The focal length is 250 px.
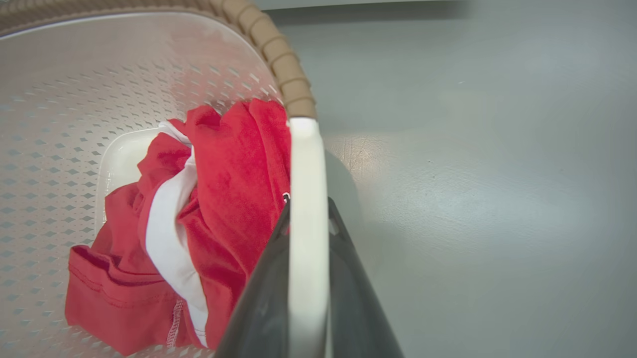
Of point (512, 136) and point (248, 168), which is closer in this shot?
point (248, 168)

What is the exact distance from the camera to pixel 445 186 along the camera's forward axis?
0.218 meters

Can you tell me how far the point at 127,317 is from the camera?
0.550ft

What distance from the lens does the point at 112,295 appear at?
16.8cm

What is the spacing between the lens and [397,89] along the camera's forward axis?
0.765 feet

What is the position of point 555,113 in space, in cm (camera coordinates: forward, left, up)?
(19.9, -20.1, 7.2)

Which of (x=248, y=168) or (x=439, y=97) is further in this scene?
(x=439, y=97)

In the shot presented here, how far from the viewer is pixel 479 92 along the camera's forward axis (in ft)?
0.702

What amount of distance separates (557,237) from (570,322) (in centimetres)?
7.1

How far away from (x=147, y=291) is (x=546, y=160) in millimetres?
330

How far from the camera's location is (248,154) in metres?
0.140

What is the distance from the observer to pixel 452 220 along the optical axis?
0.216 meters

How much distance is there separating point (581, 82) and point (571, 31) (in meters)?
0.048

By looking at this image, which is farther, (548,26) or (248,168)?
(548,26)

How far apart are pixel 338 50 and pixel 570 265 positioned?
28.4cm

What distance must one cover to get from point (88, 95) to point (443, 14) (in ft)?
1.036

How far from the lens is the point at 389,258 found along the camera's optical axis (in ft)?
0.741

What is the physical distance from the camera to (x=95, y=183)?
239 millimetres

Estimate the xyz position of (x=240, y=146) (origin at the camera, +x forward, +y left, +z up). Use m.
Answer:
(0.140, 0.045, 0.029)

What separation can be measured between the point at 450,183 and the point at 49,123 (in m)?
0.347

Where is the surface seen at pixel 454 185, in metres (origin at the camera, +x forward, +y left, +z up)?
(0.216, -0.121, 0.011)
